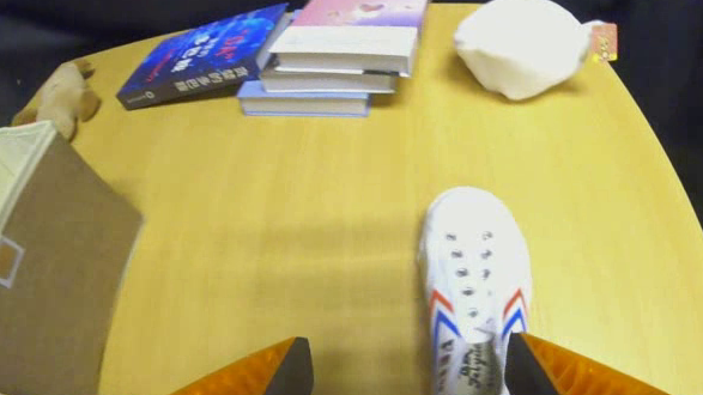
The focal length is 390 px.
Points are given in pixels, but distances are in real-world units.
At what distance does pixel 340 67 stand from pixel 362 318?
0.296 metres

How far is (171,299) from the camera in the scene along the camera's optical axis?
33.5 cm

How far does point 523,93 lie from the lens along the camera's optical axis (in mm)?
426

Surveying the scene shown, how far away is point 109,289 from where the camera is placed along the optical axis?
0.335 m

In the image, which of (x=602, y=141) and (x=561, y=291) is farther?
(x=602, y=141)

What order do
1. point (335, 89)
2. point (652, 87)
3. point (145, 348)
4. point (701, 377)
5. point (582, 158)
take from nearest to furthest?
point (701, 377), point (145, 348), point (582, 158), point (335, 89), point (652, 87)

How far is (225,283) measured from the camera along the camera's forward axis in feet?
1.116

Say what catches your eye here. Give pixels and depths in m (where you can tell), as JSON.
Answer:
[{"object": "small tan plush toy", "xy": [62, 99]}, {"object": "dark blue book", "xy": [202, 56], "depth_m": 0.497}, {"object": "white canvas shoe", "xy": [474, 305], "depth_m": 0.251}, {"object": "wooden table", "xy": [304, 222], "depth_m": 0.372}, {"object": "storage box", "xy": [29, 274]}]

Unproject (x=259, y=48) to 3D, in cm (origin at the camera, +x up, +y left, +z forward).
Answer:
(21.6, 12.4, 46.2)

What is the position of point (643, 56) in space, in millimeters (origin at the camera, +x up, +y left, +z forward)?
(375, -656, 661)

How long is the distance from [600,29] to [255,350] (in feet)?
1.702

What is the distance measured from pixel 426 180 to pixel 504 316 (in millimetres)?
184

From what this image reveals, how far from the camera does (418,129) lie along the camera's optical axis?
1.424 ft

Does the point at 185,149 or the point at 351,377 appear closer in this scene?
the point at 351,377

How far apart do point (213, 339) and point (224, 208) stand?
0.156 meters

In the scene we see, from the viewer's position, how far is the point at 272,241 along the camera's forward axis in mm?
363

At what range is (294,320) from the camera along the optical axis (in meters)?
0.308

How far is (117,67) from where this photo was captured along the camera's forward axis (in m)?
0.692
